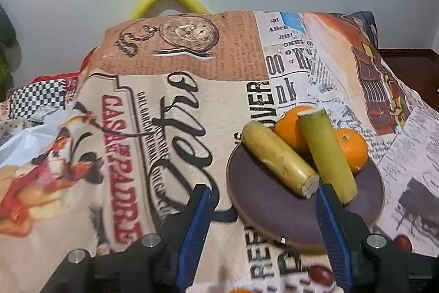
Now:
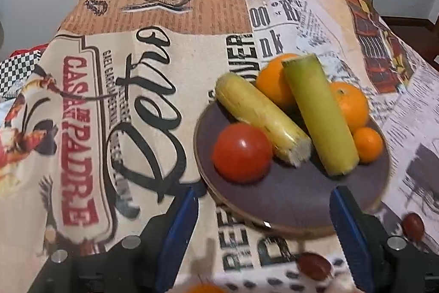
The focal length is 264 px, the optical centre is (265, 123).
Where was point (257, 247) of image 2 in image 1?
[277, 260]
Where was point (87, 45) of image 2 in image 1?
[122, 85]
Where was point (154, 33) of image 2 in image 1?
[183, 78]
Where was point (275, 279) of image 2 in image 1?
[291, 285]
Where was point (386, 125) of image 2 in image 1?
[382, 162]
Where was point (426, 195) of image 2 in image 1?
[415, 220]
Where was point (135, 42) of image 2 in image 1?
[167, 86]
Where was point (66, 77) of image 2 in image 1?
[105, 114]
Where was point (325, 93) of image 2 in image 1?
[332, 142]
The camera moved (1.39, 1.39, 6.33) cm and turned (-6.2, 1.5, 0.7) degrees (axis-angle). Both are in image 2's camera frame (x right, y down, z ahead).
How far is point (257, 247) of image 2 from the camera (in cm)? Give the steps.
Same point in image 1: (277, 260)
Lens distortion: too large to triangulate
Depth: about 19.7 cm
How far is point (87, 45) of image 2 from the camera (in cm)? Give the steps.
Same point in image 1: (122, 85)
Lens distortion: too large to triangulate
Depth: about 32.5 cm
